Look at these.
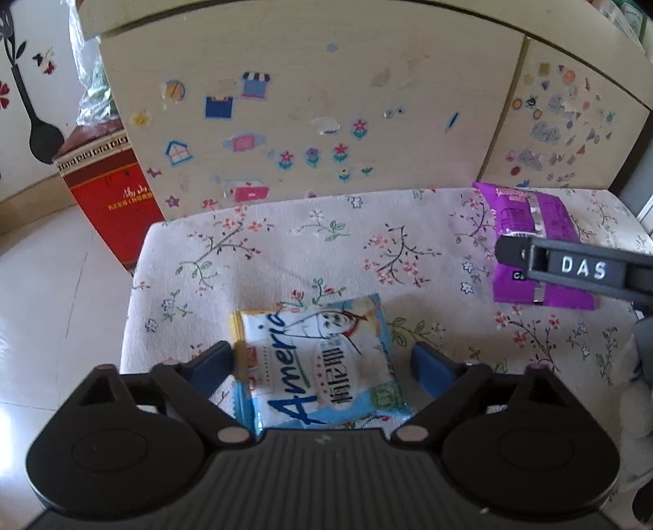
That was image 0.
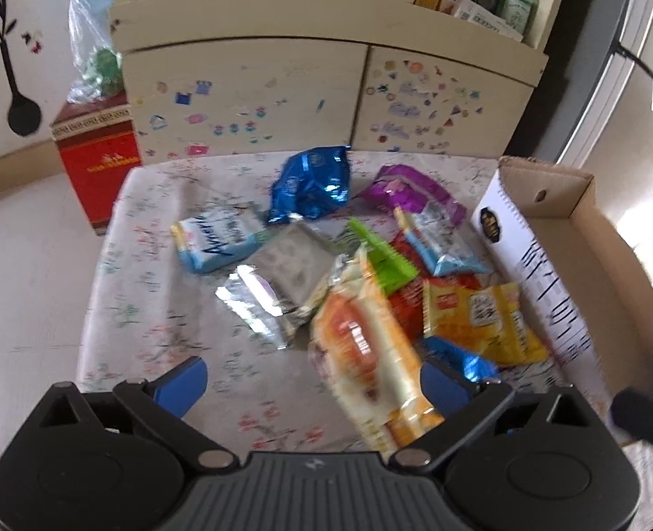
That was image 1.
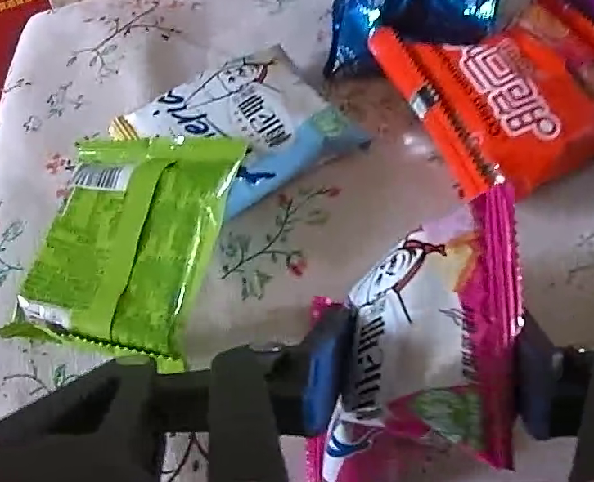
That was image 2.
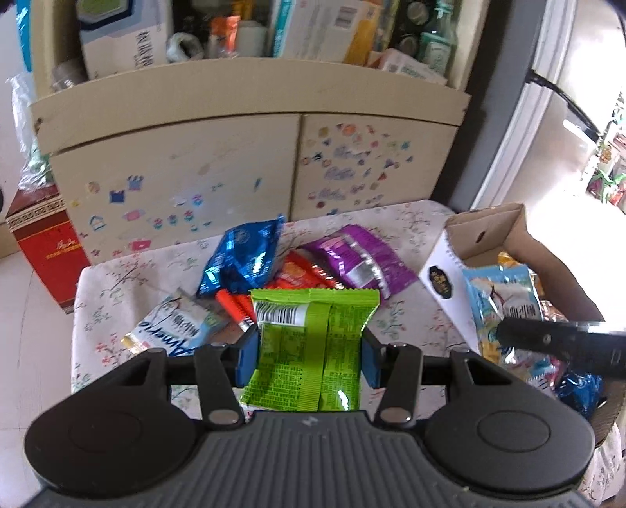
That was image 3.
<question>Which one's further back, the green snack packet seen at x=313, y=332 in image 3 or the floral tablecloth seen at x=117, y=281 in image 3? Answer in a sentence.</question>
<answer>That would be the floral tablecloth.</answer>
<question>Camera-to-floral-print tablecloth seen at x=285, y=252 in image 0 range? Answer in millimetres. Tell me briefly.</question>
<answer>197mm, roughly.</answer>
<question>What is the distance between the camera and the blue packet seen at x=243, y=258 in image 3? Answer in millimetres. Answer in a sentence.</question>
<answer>That's 259mm.</answer>
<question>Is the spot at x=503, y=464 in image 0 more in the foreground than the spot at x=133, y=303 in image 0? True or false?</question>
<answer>true</answer>
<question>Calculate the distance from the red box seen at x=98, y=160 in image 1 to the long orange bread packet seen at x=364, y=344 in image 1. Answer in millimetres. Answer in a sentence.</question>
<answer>It's about 593mm.</answer>
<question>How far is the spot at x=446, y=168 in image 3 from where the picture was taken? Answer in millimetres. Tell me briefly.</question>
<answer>502mm from the camera.</answer>
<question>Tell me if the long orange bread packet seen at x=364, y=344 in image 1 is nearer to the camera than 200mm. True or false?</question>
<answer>true</answer>
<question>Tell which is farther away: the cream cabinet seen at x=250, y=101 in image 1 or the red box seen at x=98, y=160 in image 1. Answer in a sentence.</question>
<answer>The red box is the farther one.</answer>
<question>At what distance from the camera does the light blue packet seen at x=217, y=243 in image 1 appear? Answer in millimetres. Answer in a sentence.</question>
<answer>I'd estimate 269mm.</answer>
